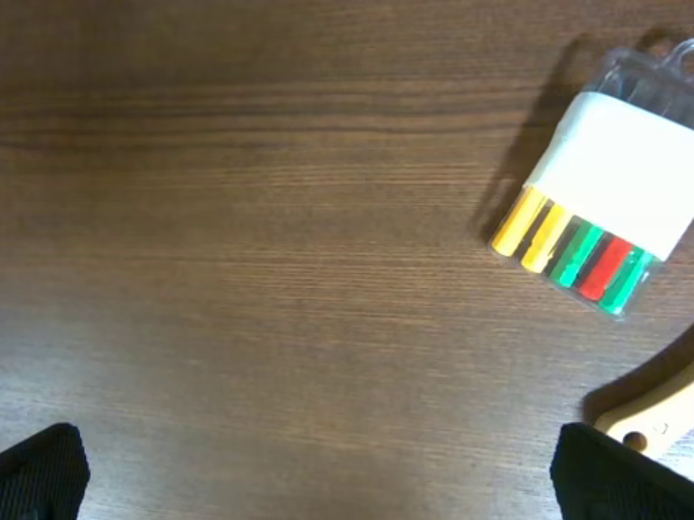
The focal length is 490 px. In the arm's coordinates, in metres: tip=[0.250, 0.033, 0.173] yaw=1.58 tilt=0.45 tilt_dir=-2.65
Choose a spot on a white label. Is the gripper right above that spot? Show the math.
White label: at (629, 168)
Spot straight below the gripper: (387, 322)
Offset right in the image ≈ 0.112 m
Offset up in the image ≈ 0.079 m
Image right, in the arm's axes = (cos(yaw), sin(yaw)) = (cos(1.58), sin(1.58)) = (-0.009, 1.000)
Image up, in the arm's axes = (-sin(yaw), cos(yaw)) = (-1.000, -0.009)
Move = offset right · image right + offset up · image up = 0.112 · (-0.009, 1.000) + 0.079 · (-1.000, -0.009) = (-0.080, 0.111) m
Goal = tip + move = (0.250, 0.033) + (-0.080, 0.111) = (0.170, 0.144) m
Distance to move = √((-0.080)² + 0.111²) = 0.137 m
Lined up (within 0.02 m)? 0.137 ≥ 0.02, so no
